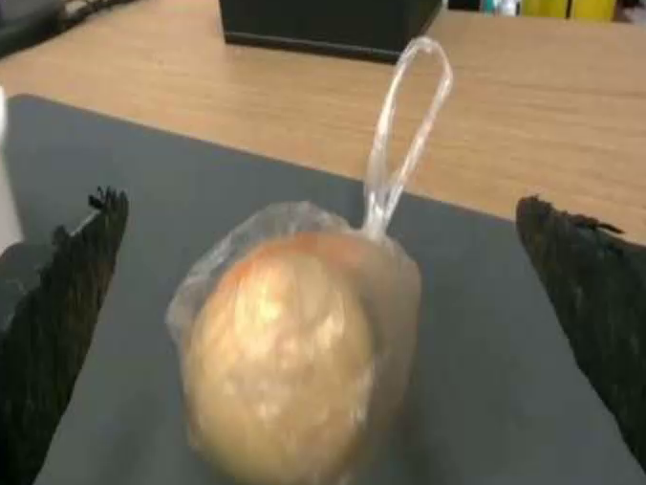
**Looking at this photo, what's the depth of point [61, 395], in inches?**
Around 3.5in.

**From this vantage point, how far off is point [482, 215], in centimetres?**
About 25.9cm from the camera.

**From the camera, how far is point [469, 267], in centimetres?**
Roughly 23.7cm from the viewpoint.

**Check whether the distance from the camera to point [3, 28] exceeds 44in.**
no

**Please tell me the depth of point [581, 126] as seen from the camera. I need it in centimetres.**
Looks like 30.4cm.

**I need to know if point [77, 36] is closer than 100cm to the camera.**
yes

